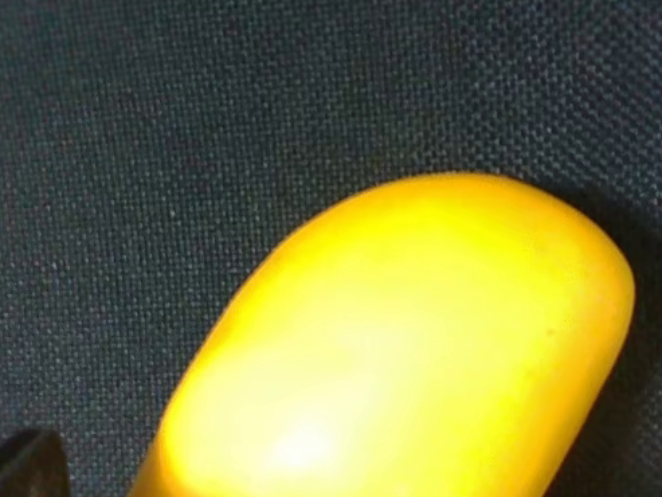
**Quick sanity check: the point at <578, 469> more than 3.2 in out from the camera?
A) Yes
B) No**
A

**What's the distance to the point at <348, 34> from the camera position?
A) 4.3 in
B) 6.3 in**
B

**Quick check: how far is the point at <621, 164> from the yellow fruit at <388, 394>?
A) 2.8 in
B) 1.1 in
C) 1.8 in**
A

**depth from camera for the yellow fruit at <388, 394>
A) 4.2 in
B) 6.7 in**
A

